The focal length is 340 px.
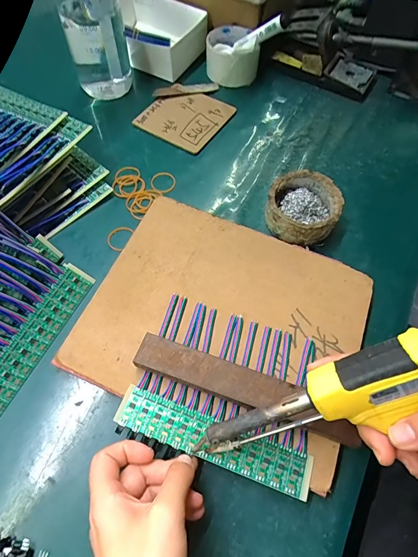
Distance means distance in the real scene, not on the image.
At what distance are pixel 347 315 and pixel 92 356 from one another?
0.816 ft

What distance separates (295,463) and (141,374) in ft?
0.49

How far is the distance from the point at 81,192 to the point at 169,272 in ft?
0.53

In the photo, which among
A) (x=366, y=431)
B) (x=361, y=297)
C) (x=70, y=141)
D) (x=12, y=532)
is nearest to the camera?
(x=366, y=431)

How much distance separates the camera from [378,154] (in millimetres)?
473

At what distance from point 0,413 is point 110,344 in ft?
0.37

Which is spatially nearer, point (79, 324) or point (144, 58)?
point (79, 324)

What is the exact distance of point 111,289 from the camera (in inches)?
13.40

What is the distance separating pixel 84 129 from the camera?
391mm

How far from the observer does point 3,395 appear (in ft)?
1.00

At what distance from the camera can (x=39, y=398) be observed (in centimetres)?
31.0

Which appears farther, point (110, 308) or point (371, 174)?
point (371, 174)

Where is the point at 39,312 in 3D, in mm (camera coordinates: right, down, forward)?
(-168, 33, 333)

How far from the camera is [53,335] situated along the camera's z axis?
1.102 ft

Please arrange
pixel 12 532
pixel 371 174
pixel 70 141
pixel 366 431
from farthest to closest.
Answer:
pixel 371 174 > pixel 70 141 > pixel 12 532 > pixel 366 431

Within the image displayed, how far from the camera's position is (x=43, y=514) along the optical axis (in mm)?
267

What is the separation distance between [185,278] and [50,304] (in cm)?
13.9

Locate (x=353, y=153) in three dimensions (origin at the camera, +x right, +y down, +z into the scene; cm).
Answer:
(20.5, -17.8, 47.8)

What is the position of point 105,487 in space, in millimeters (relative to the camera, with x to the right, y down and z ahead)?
(-70, 142, 228)

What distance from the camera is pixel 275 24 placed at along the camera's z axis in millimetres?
486

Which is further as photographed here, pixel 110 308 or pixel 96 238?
pixel 96 238

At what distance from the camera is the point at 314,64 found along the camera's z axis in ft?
1.92

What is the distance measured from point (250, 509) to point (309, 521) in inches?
1.84
